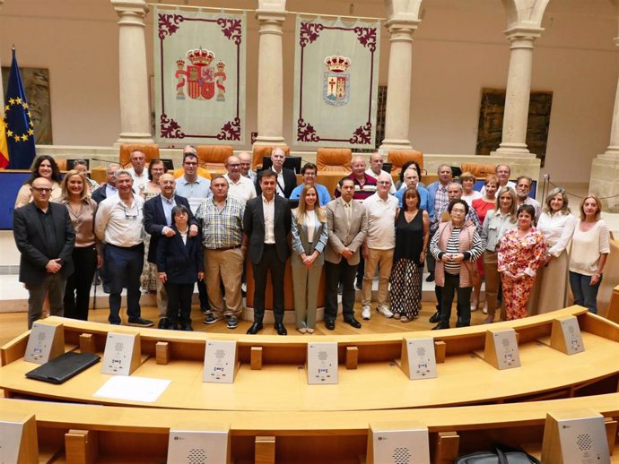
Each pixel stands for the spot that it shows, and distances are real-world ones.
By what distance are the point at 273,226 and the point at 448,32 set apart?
13203 mm

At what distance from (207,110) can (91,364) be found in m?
7.83

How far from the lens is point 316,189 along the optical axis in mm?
5547

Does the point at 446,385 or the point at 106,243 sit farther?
the point at 106,243

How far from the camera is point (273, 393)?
309 cm

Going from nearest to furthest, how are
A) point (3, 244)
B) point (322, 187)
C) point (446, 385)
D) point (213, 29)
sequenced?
point (446, 385), point (322, 187), point (3, 244), point (213, 29)

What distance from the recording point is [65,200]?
491 centimetres

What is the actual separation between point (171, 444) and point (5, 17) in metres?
15.0

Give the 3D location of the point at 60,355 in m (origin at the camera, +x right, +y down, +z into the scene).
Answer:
(-1.56, 0.78, 3.43)

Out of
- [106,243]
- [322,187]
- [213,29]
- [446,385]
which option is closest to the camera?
[446,385]

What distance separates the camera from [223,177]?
17.2 ft

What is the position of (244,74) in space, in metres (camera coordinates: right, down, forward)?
(-1.25, -3.02, 10.46)

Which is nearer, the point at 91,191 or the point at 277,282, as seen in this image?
the point at 277,282

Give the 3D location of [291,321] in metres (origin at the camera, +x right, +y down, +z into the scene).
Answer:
(-0.20, 0.96, 5.88)

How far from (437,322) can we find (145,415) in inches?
163

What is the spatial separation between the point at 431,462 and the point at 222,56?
9.25 metres

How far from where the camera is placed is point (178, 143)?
10617 mm

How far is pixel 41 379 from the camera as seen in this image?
3.13m

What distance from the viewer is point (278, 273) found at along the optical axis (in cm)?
537

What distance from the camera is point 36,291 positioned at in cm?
458

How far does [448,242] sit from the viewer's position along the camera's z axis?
17.6ft

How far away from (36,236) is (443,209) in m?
4.37
